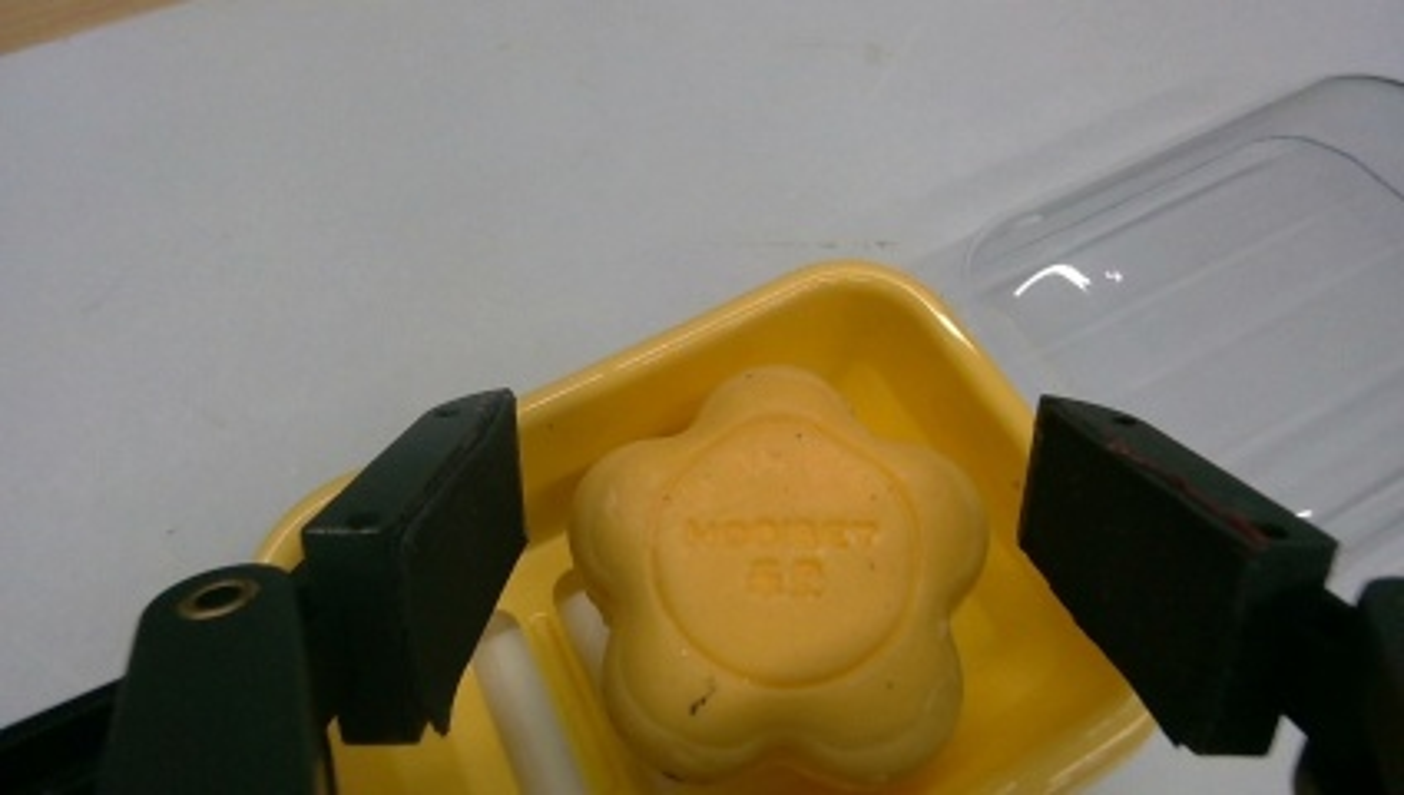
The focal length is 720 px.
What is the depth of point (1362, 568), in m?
0.14
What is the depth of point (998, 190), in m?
0.19
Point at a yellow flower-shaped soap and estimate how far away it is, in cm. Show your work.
Location: (776, 534)
Opposite edges: (580, 571), (974, 579)
Size in pixels = sqrt((974 - 580)^2 + (579 - 571)^2) = 394 px
Actual size: about 5.7 cm
Distance from the camera = focal length * actual size / size in pixels = 720 * 5.7 / 394 = 10.4 cm
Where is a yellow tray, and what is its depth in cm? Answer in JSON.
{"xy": [846, 322], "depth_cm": 13.9}
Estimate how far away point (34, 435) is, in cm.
16.1
